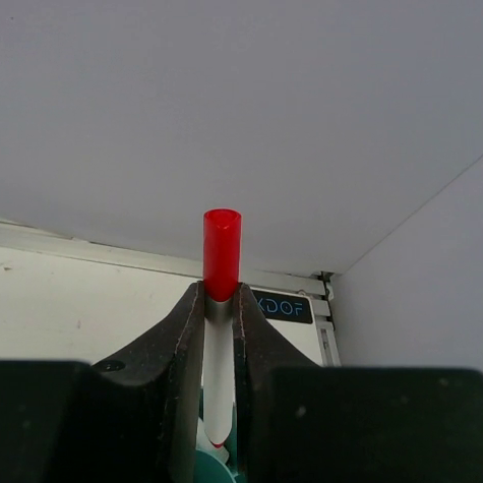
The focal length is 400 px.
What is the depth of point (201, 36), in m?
0.26
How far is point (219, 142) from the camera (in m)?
0.34
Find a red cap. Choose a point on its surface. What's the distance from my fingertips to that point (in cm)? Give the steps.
Where the fingertips would meet: pixel (220, 294), depth ≈ 14.9 cm
Red cap: pixel (222, 223), depth ≈ 12.8 cm
Ahead = object depth - fingertip depth = 12.8 - 14.9 = -2.1 cm
Right of the fingertips ≈ 0.1 cm
Down from the fingertips ≈ -2.5 cm
Straight-line distance = √(ahead² + right² + down²) = √((-2.1)² + 0.1² + (-2.5)²) = 3.3 cm
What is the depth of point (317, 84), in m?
0.30
